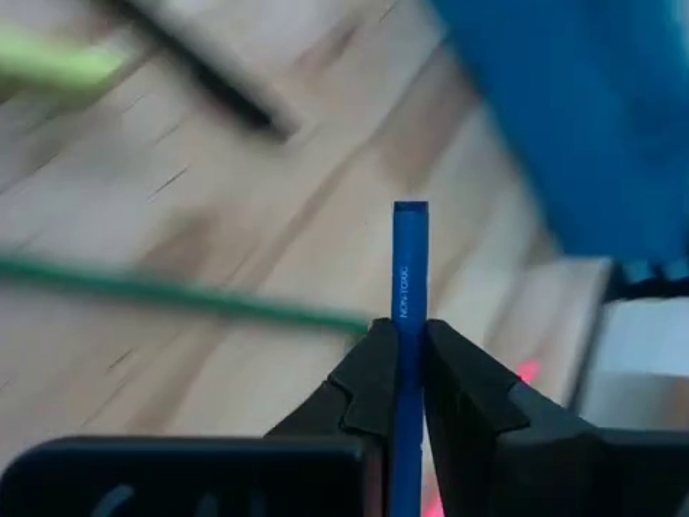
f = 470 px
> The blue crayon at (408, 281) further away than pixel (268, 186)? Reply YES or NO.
NO
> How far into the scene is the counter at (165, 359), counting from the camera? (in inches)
I'd say 6.3 inches.
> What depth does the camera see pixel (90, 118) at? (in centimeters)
Looks like 15.6 centimeters.
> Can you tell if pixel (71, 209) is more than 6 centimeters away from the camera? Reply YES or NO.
YES
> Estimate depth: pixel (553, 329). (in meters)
The depth is 0.311 meters.
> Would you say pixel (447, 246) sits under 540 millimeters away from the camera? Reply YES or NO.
YES
